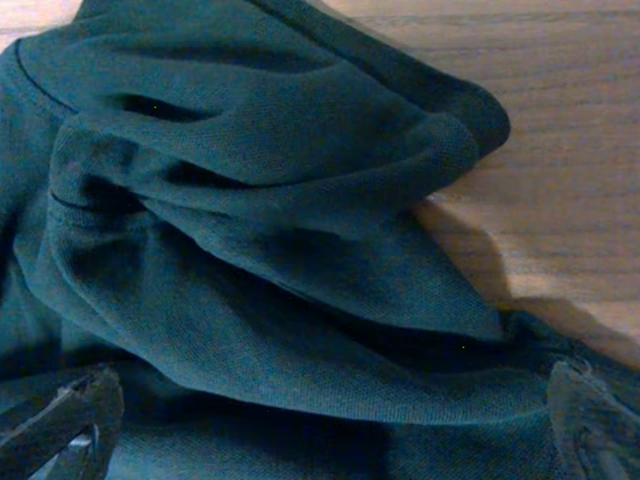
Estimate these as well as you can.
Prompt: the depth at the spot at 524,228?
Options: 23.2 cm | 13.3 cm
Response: 13.3 cm

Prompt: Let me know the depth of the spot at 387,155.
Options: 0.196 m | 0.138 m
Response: 0.138 m

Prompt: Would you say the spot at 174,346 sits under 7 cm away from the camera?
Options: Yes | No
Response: No

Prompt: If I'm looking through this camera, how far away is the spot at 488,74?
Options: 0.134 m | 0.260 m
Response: 0.134 m

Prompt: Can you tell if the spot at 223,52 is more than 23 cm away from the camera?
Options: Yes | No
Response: No

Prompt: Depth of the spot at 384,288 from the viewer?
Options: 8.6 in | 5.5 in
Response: 5.5 in

